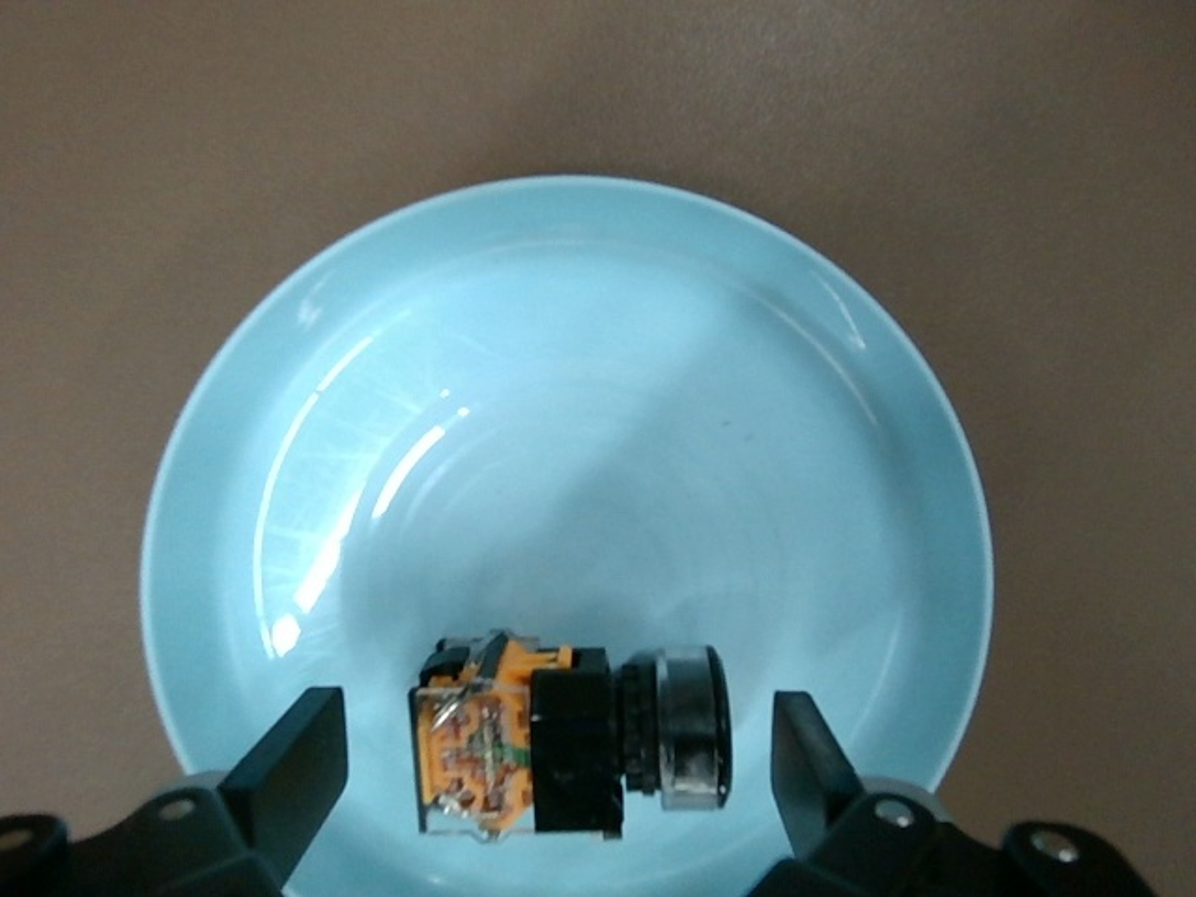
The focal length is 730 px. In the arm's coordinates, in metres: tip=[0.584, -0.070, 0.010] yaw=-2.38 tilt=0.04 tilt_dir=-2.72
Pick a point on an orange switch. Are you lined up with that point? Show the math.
Orange switch: at (507, 754)
Spot straight below the gripper: (558, 730)
Offset right in the picture ≈ -0.010 m
Offset up in the picture ≈ 0.001 m
Picture right, in the arm's axes = (cos(yaw), sin(yaw)) = (cos(-2.38), sin(-2.38)) = (-0.724, -0.690)
Picture up, in the arm's axes = (-sin(yaw), cos(yaw)) = (0.690, -0.724)
Move = offset right · picture right + offset up · picture up = -0.010 · (-0.724, -0.690) + 0.001 · (0.690, -0.724) = (0.008, 0.006) m
Goal = tip + move = (0.584, -0.070) + (0.008, 0.006) = (0.592, -0.064) m
Distance to move = √(0.008² + 0.006²) = 0.010 m
Lined up (within 0.02 m)? 0.010 < 0.02, so yes
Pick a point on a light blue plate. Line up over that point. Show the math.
Light blue plate: at (563, 374)
Spot straight below the gripper: (558, 730)
Offset right in the picture ≈ 0.003 m
Offset up in the picture ≈ 0.080 m
Picture right, in the arm's axes = (cos(yaw), sin(yaw)) = (cos(-2.38), sin(-2.38)) = (-0.724, -0.690)
Picture up, in the arm's axes = (-sin(yaw), cos(yaw)) = (0.690, -0.724)
Move = offset right · picture right + offset up · picture up = 0.003 · (-0.724, -0.690) + 0.080 · (0.690, -0.724) = (0.053, -0.060) m
Goal = tip + move = (0.584, -0.070) + (0.053, -0.060) = (0.637, -0.130) m
Distance to move = √(0.053² + (-0.060)²) = 0.080 m
Lined up to begin with (within 0.02 m)? 0.080 ≥ 0.02, so no
